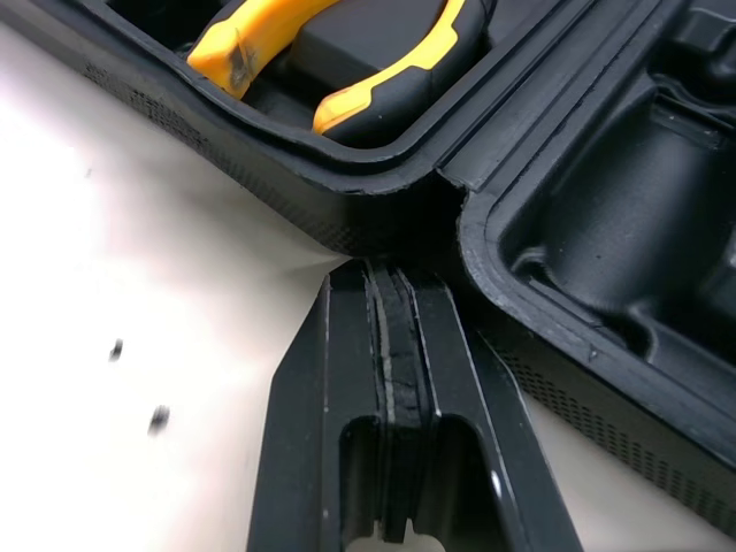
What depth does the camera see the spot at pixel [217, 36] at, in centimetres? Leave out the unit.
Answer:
9.6
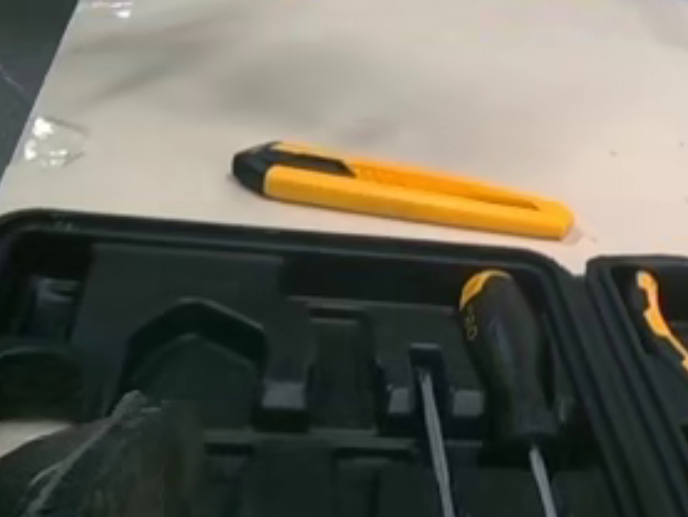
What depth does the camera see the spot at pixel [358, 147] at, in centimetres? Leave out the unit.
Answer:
45.8
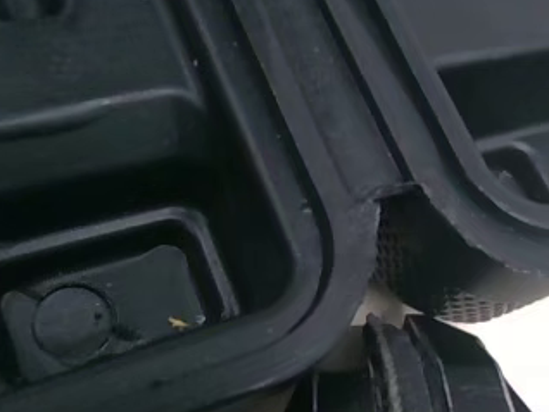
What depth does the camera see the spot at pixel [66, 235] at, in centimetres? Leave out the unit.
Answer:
9.2
